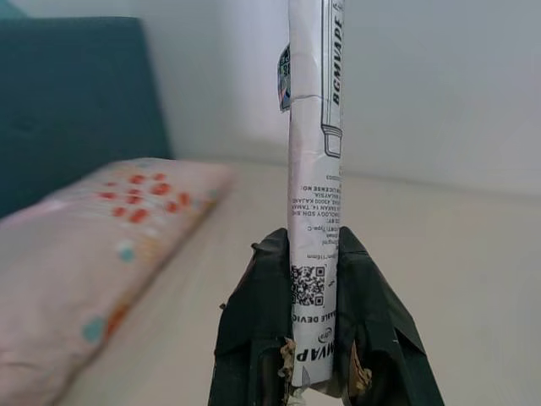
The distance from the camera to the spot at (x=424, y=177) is 85 cm.
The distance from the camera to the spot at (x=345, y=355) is 7 cm.
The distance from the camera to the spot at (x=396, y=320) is 7 cm.
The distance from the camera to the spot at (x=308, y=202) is 8 cm.
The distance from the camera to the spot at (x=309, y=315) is 8 cm.
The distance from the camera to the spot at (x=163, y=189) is 70 cm.
